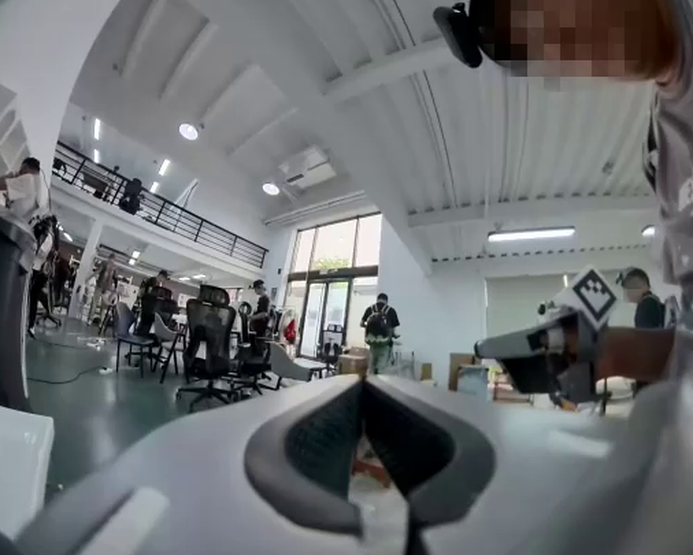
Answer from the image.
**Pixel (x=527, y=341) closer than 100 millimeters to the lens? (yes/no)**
No.

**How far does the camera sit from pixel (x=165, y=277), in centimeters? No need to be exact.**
663 centimeters.

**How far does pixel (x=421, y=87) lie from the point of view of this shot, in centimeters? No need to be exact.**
112 centimeters.

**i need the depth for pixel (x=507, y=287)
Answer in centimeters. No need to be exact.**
355 centimeters.

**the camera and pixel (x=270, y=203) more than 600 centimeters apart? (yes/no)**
Yes.

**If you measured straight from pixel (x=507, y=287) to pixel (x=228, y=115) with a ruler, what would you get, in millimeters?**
8109 millimeters.

